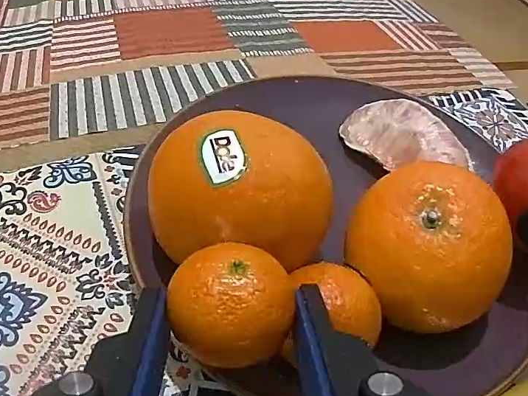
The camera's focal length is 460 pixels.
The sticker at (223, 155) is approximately 14 mm in width.
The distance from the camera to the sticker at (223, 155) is 139 mm.
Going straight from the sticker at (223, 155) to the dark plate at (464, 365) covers 116 mm.
